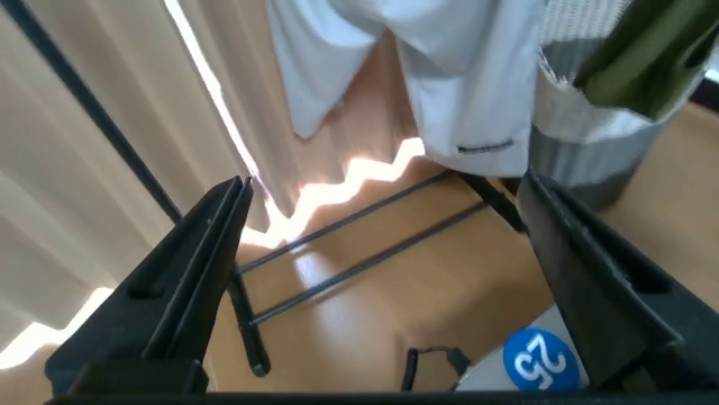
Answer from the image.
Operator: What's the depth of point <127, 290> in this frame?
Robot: about 0.121 metres
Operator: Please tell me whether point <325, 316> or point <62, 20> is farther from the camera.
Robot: point <325, 316>
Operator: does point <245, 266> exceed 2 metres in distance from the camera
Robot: nope
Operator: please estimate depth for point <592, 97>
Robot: about 0.619 metres
